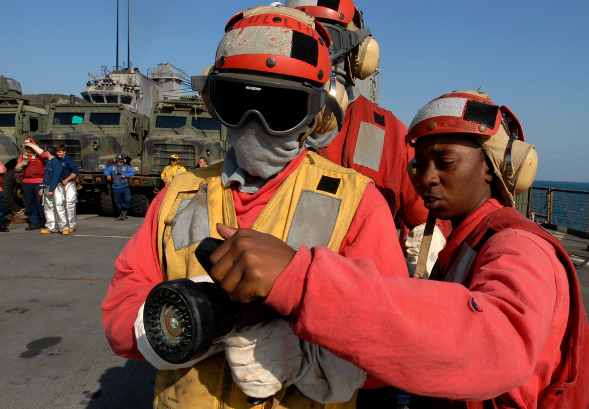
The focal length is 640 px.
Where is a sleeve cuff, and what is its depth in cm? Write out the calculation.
Position in the image: (290, 284)
Edge pixels: (278, 312), (306, 247)
Span in the image = √((306 - 278)² + (312 - 247)²) = 71 px
Real span ≈ 9.6 cm
Depth = focal length × real span / span in the image = 640 × 9.6 / 71 = 86.5 cm
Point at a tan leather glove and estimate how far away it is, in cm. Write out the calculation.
Position in the image: (263, 357)
Edge pixels: (239, 387), (289, 325)
Span in the image = √((289 - 239)² + (387 - 325)²) = 80 px
Real span ≈ 13.1 cm
Depth = focal length × real span / span in the image = 640 × 13.1 / 80 = 104.8 cm
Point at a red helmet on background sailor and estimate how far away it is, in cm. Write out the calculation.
Position in the image: (484, 133)
Edge pixels: (430, 101), (535, 172)
Span in the image = √((535 - 430)² + (172 - 101)²) = 127 px
Real span ≈ 26.0 cm
Depth = focal length × real span / span in the image = 640 × 26.0 / 127 = 131.0 cm
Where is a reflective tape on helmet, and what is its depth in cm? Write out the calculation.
Position in the image: (440, 109)
Edge pixels: (409, 125), (467, 99)
Span in the image = √((467 - 409)² + (125 - 99)²) = 64 px
Real span ≈ 13.2 cm
Depth = focal length × real span / span in the image = 640 × 13.2 / 64 = 132.0 cm
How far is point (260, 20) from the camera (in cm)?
120.8
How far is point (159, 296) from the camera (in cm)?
101.7
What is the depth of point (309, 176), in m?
1.28
